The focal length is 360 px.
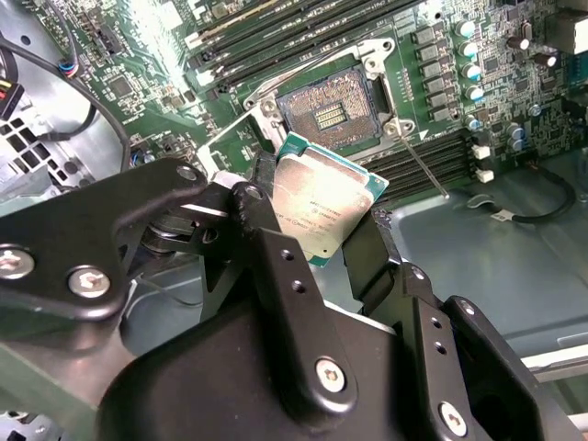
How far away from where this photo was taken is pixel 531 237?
0.726 feet

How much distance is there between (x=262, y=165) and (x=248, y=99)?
12.4 cm

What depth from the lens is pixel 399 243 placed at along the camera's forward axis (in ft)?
0.87

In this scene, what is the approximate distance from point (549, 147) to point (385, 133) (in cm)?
12.1

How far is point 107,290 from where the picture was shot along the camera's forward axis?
6.2cm

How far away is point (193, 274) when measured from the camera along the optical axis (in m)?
0.33

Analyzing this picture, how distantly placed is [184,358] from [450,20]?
0.24 meters

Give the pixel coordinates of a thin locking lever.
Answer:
(422, 165)

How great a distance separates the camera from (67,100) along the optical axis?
0.845ft

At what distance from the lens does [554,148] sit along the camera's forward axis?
25.8 centimetres

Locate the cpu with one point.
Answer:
[326, 202]

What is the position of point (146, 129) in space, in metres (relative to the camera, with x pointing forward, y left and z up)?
(0.256, 0.103, 0.063)

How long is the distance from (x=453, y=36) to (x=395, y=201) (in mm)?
119

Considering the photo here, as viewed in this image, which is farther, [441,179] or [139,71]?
[441,179]

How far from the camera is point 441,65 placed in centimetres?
22.7

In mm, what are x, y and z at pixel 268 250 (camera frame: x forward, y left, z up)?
(86, 6, -7)

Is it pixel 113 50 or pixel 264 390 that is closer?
pixel 264 390

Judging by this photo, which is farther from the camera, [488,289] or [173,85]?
[173,85]

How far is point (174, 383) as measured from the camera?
0.06 m
